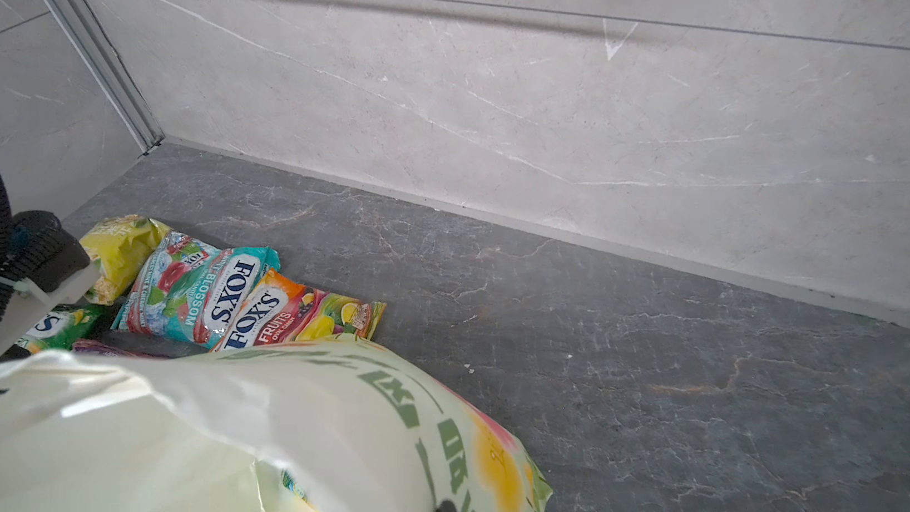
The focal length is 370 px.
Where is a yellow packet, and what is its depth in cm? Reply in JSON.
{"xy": [122, 241], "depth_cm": 43.5}
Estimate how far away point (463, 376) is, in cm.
38.5
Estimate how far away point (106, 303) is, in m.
0.416
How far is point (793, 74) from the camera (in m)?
0.316
